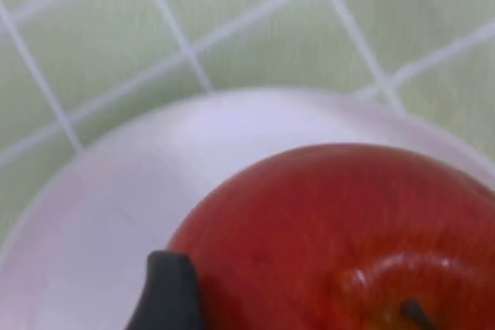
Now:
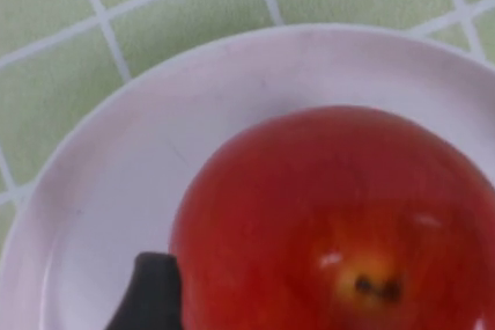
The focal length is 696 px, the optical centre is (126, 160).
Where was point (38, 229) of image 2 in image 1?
[23, 321]
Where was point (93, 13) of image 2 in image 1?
[55, 118]
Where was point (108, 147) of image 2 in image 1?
[79, 239]
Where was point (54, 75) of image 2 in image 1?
[26, 177]
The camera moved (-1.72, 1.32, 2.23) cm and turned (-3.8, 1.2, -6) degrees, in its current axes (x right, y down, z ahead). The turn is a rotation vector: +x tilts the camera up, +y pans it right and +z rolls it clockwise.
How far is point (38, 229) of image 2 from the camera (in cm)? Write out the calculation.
Match in image 1: (23, 321)
Lens distortion: small
With the camera's turn undone = (23, 321) rotated by (3.8, -1.2, 6) degrees = (-4, 261)
Disparity in x = -4 - 38 = -42 px
Pixels from centre = -4 - 126 = -130 px
Depth = (focal length * move right - pixels from centre * move ahead) / disparity = (696 * (-1.72) - (-130) * 2.23) / (-42) = (-1197.12 - (-289.9)) / (-42) = -907.22 / (-42) = 21.6 cm
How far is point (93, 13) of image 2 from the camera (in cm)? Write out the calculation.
Match in image 1: (55, 118)
Lens distortion: small
With the camera's turn undone = (55, 118) rotated by (3.8, -1.2, 6) degrees = (47, 63)
Disparity in y = 63 - 13 = 50 px
Pixels from centre = 63 - 160 = -97 px
Depth = (focal length * move down - pixels from centre * move ahead) / disparity = (696 * 1.32 - (-97) * 2.23) / 50 = (918.72 - (-216.31)) / 50 = 1135.03 / 50 = 22.7 cm
